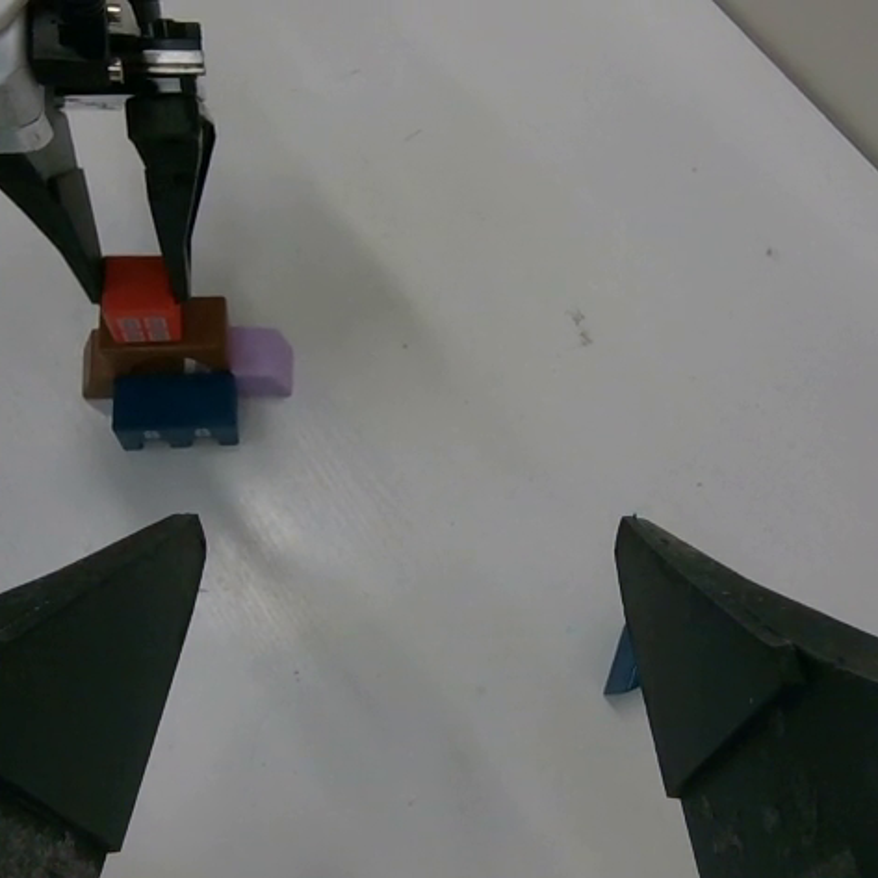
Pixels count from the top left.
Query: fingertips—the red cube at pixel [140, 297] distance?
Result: 22.8 cm
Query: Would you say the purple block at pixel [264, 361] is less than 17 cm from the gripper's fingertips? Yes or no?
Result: no
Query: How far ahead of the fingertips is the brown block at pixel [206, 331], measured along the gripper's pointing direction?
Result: 18.6 cm
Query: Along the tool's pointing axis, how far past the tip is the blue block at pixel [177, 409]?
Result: 16.4 cm
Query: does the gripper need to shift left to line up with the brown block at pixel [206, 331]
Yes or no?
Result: yes
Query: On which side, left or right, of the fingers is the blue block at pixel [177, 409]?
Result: left
